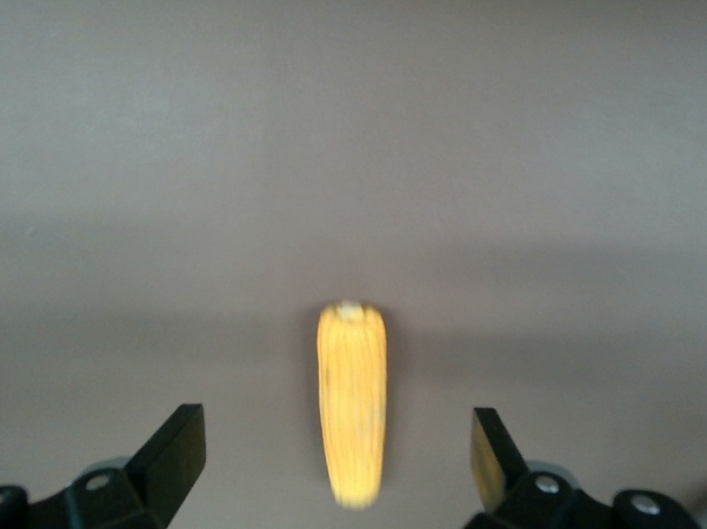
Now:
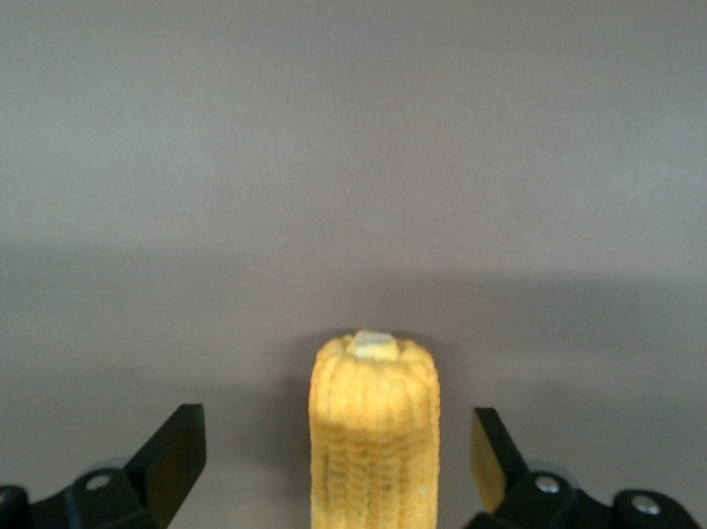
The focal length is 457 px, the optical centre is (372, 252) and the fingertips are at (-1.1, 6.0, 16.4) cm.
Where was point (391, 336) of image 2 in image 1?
[358, 306]
